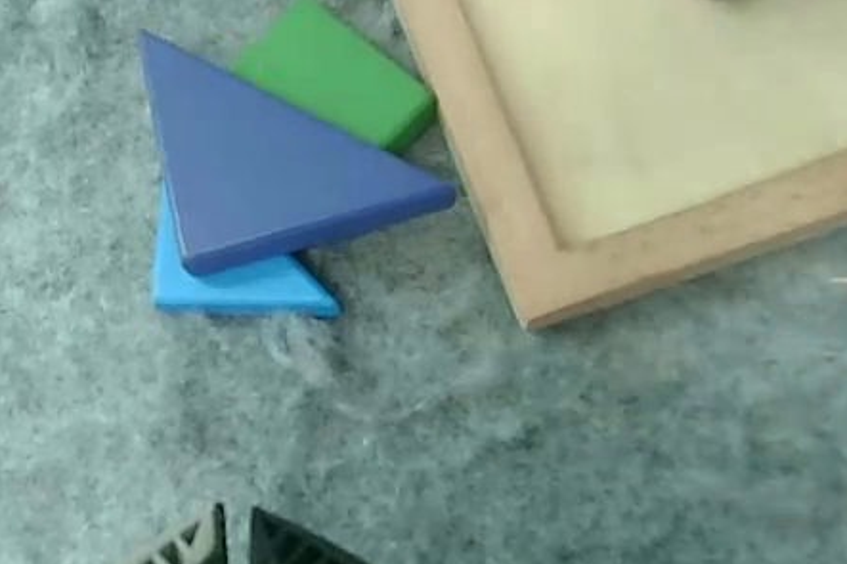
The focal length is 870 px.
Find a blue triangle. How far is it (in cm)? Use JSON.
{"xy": [268, 180], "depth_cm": 14.2}
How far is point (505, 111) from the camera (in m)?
0.15
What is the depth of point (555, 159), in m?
0.15
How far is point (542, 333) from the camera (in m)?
0.15
